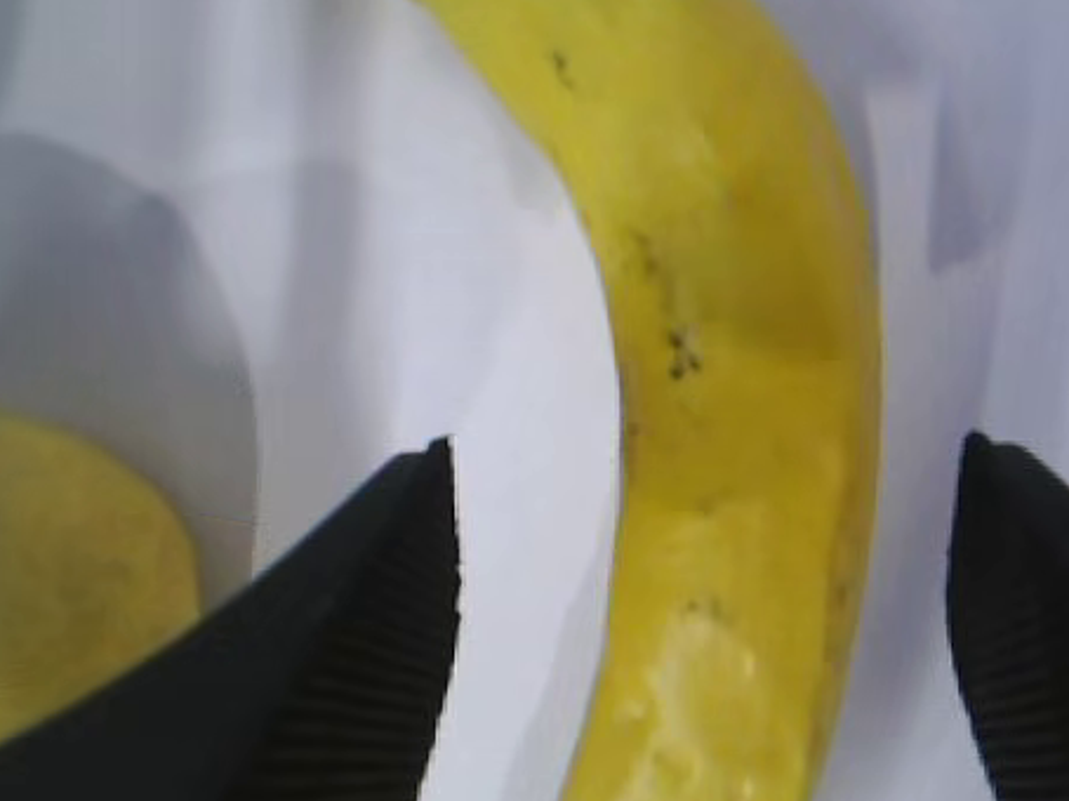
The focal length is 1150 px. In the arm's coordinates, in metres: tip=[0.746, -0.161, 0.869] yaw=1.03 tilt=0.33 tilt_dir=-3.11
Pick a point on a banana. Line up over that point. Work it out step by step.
Banana: pixel (716, 396)
Going straight down, the gripper lands at: (710, 496)
Offset right in the picture ≈ 0.000 m
Offset up in the picture ≈ 0.012 m
Picture right, in the arm's axes = (cos(yaw), sin(yaw)) = (cos(1.03), sin(1.03)) = (0.515, 0.857)
Picture up, in the arm's axes = (-sin(yaw), cos(yaw)) = (-0.857, 0.515)
Move = offset right × picture right + offset up × picture up = 0.000 × (0.515, 0.857) + 0.012 × (-0.857, 0.515) = (-0.010, 0.006) m
Goal = tip + move = (0.746, -0.161) + (-0.010, 0.006) = (0.736, -0.155) m
Distance to move = √((-0.010)² + 0.006²) = 0.012 m
Lined up before moving (within 0.02 m)? 0.012 < 0.02, so yes
